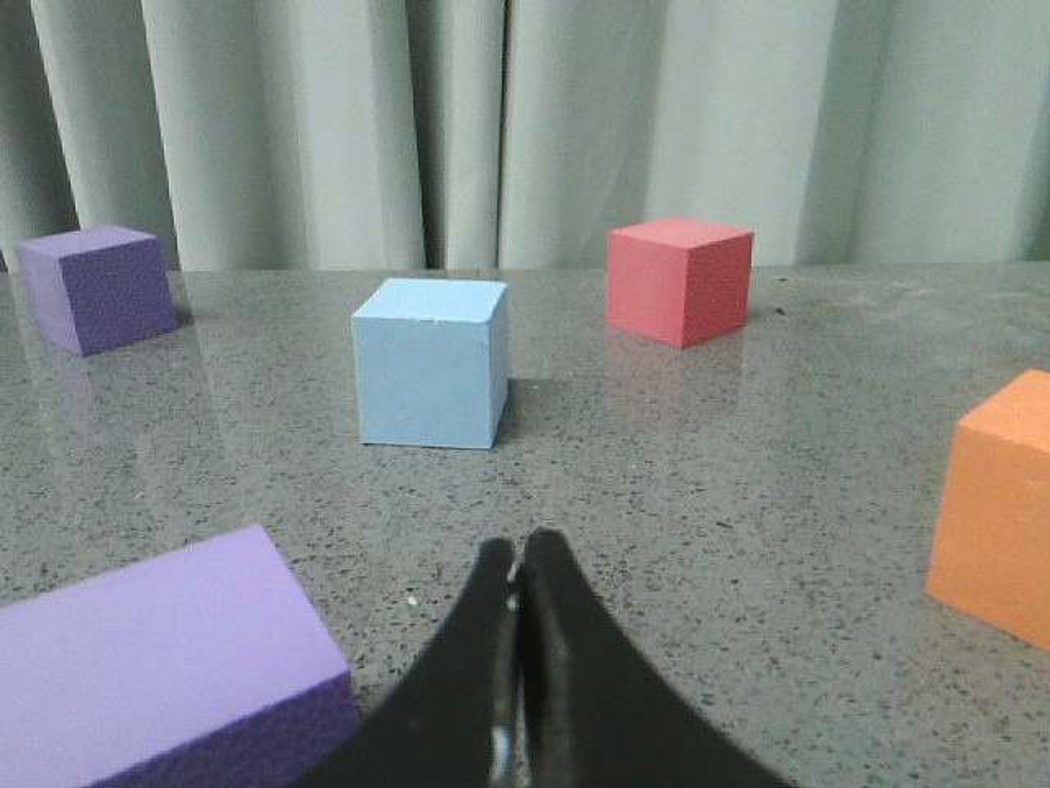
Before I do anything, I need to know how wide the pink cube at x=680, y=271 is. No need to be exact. 0.08 meters
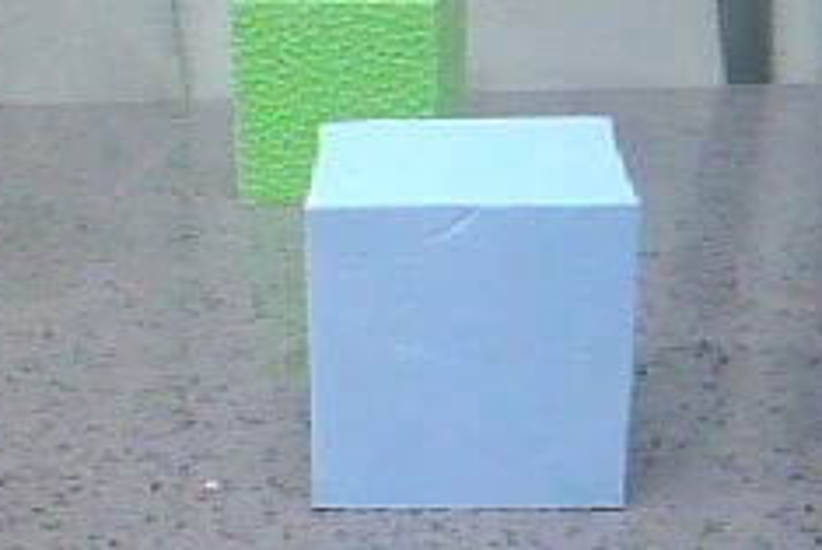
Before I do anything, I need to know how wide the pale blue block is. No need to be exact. 0.06 meters
